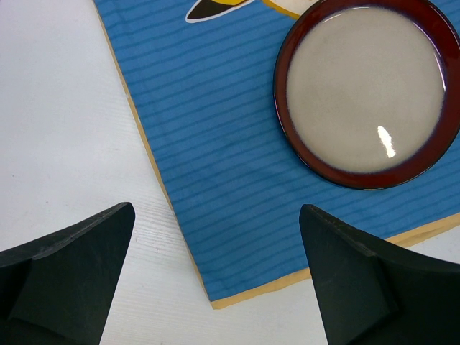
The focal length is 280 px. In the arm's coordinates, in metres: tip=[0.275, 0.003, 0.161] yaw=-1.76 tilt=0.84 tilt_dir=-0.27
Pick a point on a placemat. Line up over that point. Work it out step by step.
Placemat: pixel (197, 60)
Spot straight below the gripper: (210, 187)
Gap right in the image: about -0.013 m
Gap up in the image: about 0.129 m
Image right, in the arm's axes = (cos(yaw), sin(yaw)) = (cos(-1.76), sin(-1.76)) = (-0.188, -0.982)
Image up, in the arm's axes = (-sin(yaw), cos(yaw)) = (0.982, -0.188)
Move = gap right * image right + gap up * image up = -0.013 * (-0.188, -0.982) + 0.129 * (0.982, -0.188) = (0.129, -0.011) m
New position = tip + move = (0.275, 0.003) + (0.129, -0.011) = (0.404, -0.008) m
Distance to move = sqrt(0.129^2 + (-0.011)^2) = 0.129 m
Lined up before moving (within 0.02 m)? 0.129 >= 0.02, so no
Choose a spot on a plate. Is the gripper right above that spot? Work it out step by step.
Plate: pixel (366, 80)
Spot straight below the gripper: (210, 187)
Gap right in the image: about 0.164 m
Gap up in the image: about 0.112 m
Image right, in the arm's axes = (cos(yaw), sin(yaw)) = (cos(-1.76), sin(-1.76)) = (-0.188, -0.982)
Image up, in the arm's axes = (-sin(yaw), cos(yaw)) = (0.982, -0.188)
Move = gap right * image right + gap up * image up = 0.164 * (-0.188, -0.982) + 0.112 * (0.982, -0.188) = (0.079, -0.182) m
New position = tip + move = (0.275, 0.003) + (0.079, -0.182) = (0.354, -0.179) m
Distance to move = sqrt(0.079^2 + (-0.182)^2) = 0.198 m
Lined up (within 0.02 m)? 0.198 >= 0.02, so no
